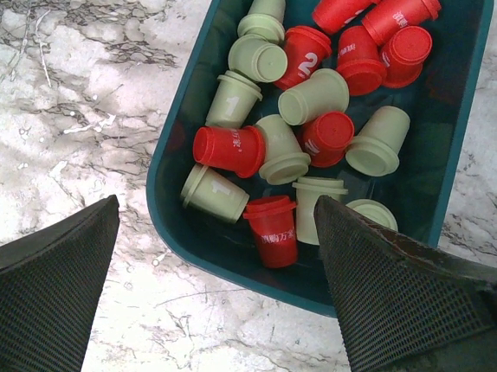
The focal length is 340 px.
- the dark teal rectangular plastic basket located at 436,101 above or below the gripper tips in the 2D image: above
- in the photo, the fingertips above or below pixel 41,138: below
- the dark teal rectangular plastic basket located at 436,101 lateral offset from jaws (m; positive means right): 0.14
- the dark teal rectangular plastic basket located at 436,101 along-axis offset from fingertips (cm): 9
